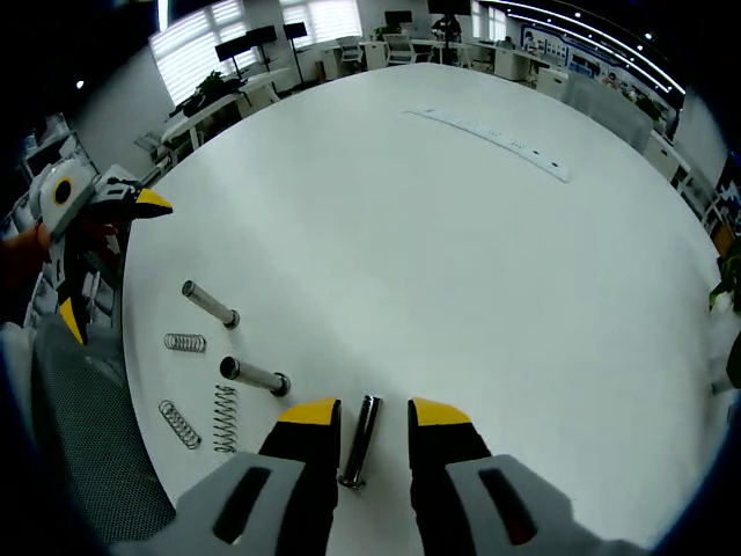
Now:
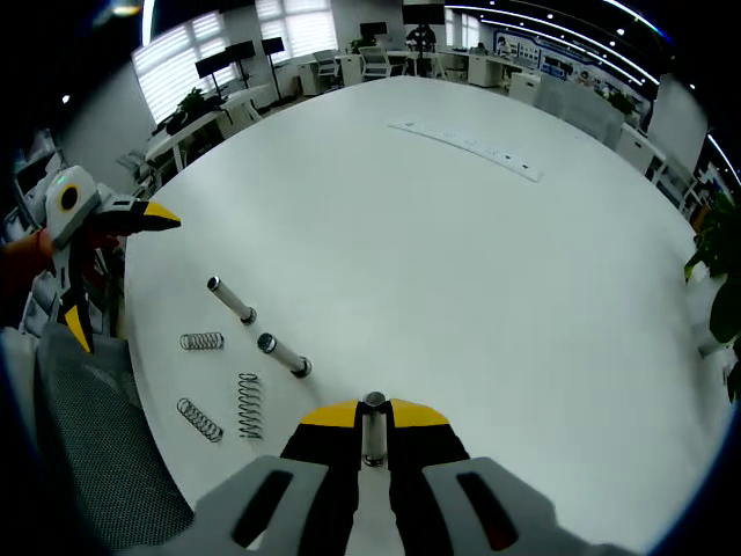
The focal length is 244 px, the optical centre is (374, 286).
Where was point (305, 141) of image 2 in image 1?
[315, 126]
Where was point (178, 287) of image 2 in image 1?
[170, 280]
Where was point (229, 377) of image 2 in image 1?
[209, 384]
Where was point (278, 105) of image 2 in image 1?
[299, 89]
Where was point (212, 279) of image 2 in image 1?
[188, 282]
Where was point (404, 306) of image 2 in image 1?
[403, 325]
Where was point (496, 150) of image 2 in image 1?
[522, 143]
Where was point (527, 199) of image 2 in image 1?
[556, 203]
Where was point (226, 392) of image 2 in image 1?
[205, 398]
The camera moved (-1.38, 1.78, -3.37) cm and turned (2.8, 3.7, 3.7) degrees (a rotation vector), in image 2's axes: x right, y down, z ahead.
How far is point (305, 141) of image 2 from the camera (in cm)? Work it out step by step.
In image 1: (315, 126)
Lens distortion: too large to triangulate
Depth by eye ≈ 40.7 cm
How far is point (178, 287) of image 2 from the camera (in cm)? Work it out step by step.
In image 1: (170, 280)
Lens distortion: too large to triangulate
Depth by eye ≈ 23.9 cm
